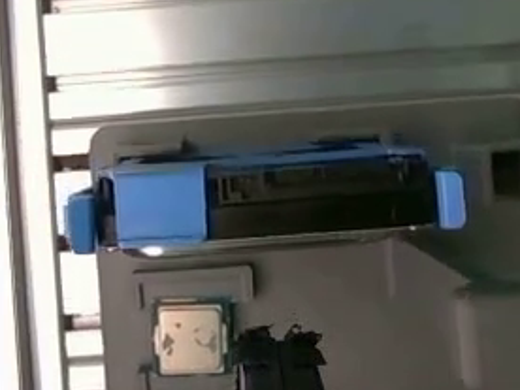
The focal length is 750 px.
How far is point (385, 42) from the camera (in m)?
0.371
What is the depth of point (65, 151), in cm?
37.1
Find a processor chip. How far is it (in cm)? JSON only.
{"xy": [191, 328], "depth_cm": 34.9}
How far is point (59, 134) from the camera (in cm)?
37.1
